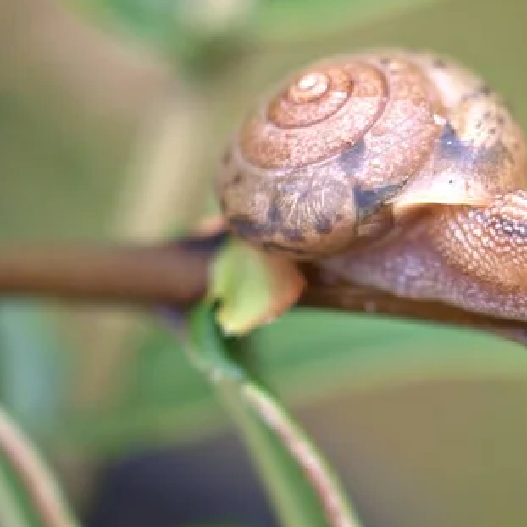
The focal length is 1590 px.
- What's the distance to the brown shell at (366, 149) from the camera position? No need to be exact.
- 8 cm
